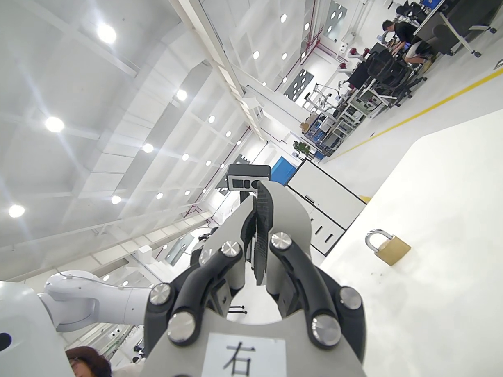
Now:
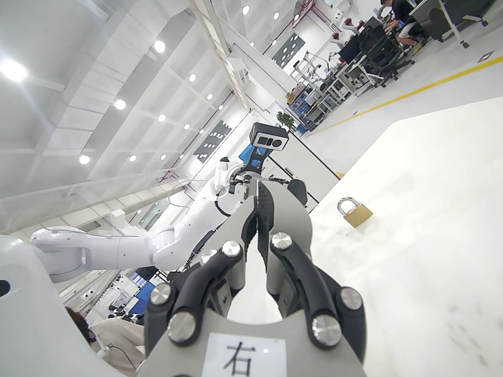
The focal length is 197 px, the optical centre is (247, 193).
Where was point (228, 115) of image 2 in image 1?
[247, 149]
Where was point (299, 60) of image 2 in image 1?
[310, 92]
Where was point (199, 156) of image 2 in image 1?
[220, 189]
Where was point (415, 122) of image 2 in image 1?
[440, 140]
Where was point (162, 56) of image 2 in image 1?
[185, 103]
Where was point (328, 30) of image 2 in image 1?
[335, 62]
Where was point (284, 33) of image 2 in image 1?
[293, 70]
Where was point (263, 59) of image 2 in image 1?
[275, 96]
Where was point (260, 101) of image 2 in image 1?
[276, 133]
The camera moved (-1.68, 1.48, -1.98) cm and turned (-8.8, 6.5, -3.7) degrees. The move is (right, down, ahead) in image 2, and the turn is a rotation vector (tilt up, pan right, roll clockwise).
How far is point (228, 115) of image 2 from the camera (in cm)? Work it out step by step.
Match in image 1: (247, 149)
Lens distortion: small
With the camera's turn undone = (247, 149) rotated by (8.8, -6.5, 3.7) degrees = (228, 115)
Shift in x = 228 − 228 = 0 px, too small to triangulate
Depth by eye ≈ 727.4 cm
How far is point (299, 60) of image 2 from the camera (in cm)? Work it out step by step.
Match in image 1: (310, 92)
Lens distortion: small
With the camera's turn undone = (310, 92) rotated by (8.8, -6.5, 3.7) degrees = (299, 58)
Shift in y = 58 − 60 = -2 px, too small to triangulate
Depth by eye ≈ 613.4 cm
